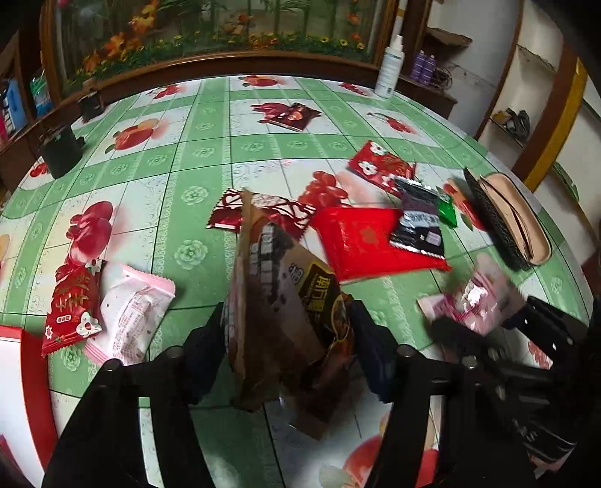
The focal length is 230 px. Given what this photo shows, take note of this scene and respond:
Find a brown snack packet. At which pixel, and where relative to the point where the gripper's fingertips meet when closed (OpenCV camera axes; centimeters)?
(278, 300), offset (-0.4, -1.5, -4.8)

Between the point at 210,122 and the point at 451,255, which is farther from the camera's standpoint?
the point at 210,122

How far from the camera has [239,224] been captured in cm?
15.6

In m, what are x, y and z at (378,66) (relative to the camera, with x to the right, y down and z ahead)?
(0.511, -1.033, 0.957)

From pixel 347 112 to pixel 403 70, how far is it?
1.250 m

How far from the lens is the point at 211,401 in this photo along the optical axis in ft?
0.312

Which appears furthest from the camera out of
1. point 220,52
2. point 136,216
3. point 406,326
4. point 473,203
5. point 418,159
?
point 220,52

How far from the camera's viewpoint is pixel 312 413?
96 mm

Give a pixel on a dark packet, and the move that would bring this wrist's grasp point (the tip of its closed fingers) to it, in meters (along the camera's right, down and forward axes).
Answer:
(291, 116), offset (0.004, -0.204, 0.139)

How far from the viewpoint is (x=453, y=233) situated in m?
0.186

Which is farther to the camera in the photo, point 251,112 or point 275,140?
point 251,112

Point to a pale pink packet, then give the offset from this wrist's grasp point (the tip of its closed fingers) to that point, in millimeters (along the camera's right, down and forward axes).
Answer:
(131, 311), offset (-84, 0, -31)

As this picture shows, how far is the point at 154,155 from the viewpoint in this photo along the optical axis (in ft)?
0.687

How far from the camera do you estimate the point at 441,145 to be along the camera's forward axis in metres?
0.318

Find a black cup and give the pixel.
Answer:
[62, 150]

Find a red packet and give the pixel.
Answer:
[73,303]

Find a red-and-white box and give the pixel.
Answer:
(23, 375)

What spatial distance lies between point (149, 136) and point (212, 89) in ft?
0.641

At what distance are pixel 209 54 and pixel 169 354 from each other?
1207 mm

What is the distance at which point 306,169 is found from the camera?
212 mm

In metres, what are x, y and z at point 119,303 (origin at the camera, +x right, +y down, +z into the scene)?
(-0.096, 0.033, 0.102)

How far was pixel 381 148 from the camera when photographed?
8.79 inches

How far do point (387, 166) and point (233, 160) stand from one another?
0.153 meters
